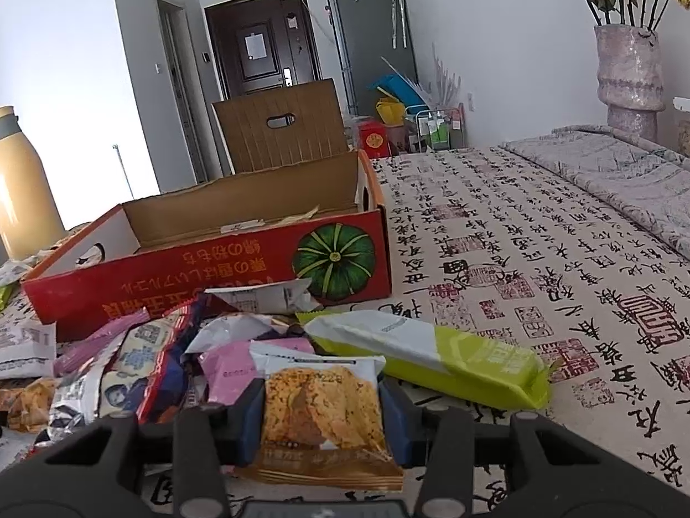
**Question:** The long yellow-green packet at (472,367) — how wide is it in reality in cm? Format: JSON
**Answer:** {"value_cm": 3.2}

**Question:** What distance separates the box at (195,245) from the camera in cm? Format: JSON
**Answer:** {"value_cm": 27.9}

